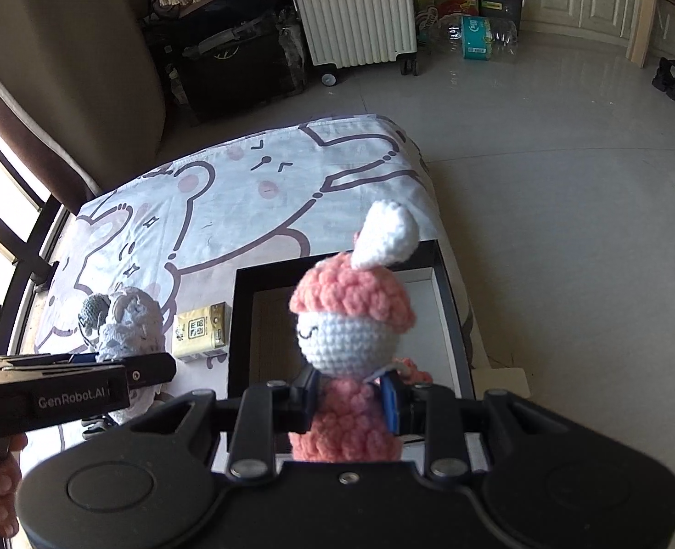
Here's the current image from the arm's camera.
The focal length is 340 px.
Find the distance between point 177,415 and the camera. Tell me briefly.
Approximately 0.074 meters.
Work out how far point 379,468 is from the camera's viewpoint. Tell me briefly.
Somewhere near 0.056 meters.
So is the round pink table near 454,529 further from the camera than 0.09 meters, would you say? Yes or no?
I can't tell, because I don't see any round pink table.
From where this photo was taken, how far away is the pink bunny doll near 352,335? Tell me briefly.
Roughly 0.121 meters.
